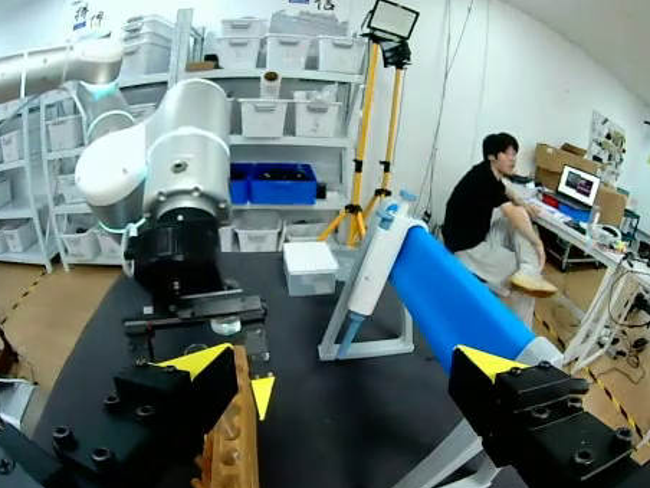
depth at the rack at column 232, row 459: 9.0 in.
nearest pick (the blue stand at column 455, row 297, the pipette at column 376, row 254): The blue stand.
distance camera to the surface at column 354, row 98: 79.6 in.
the surface at column 317, row 426 camera distance: 14.1 in.
the surface at column 492, row 13 camera range: 76.6 in.
